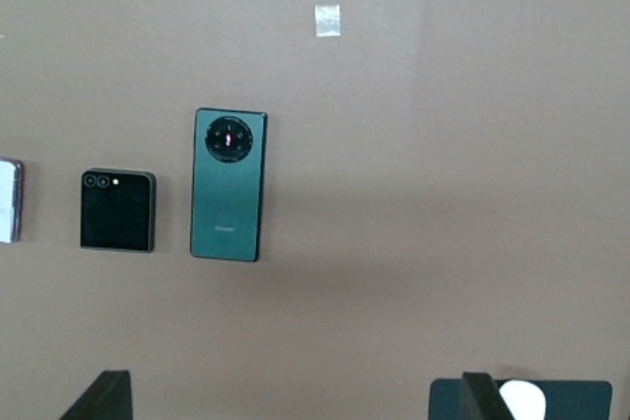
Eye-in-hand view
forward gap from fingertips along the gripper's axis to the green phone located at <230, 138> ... 0.40 meters
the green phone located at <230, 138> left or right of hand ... left
